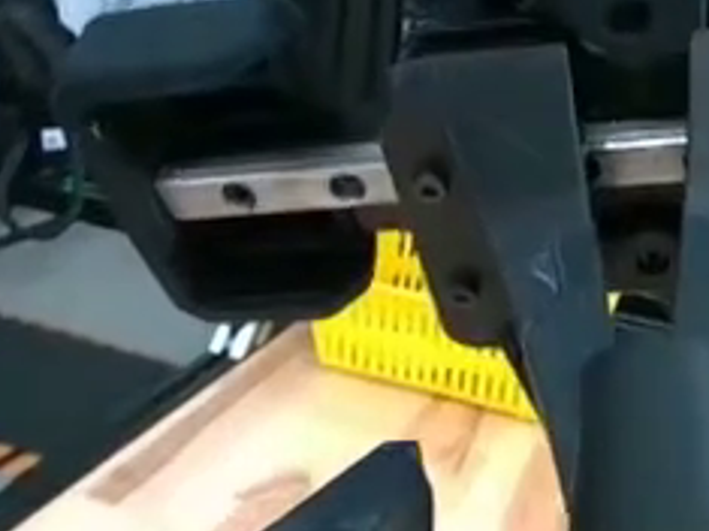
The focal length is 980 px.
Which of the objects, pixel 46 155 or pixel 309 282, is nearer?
pixel 309 282

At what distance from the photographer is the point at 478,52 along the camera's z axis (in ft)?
0.463

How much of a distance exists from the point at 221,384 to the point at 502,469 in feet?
0.476

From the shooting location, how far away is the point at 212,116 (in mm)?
178

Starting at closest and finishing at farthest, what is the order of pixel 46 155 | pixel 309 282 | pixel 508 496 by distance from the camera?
1. pixel 309 282
2. pixel 508 496
3. pixel 46 155

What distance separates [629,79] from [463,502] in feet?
0.944

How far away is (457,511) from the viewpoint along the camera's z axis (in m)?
0.402

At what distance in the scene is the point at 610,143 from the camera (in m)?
0.149

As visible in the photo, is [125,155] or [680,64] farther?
[125,155]

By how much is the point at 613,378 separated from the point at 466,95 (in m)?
0.048

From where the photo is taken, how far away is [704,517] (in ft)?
0.317

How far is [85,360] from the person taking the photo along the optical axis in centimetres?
213.7

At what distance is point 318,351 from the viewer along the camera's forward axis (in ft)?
1.668

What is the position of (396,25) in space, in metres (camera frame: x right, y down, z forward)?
(0.025, -0.130, 0.546)

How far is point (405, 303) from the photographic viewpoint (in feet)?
1.558

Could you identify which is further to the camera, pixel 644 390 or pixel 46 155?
pixel 46 155

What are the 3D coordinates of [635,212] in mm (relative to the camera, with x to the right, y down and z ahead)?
(47, -9, 160)

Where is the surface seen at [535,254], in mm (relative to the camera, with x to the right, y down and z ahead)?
(24, -1, 130)

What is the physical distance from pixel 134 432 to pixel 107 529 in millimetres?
69

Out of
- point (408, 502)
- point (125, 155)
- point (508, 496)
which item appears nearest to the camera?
point (408, 502)

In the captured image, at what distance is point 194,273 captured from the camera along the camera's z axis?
0.632ft

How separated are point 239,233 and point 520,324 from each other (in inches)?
3.48

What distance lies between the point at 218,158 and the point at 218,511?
0.249 m
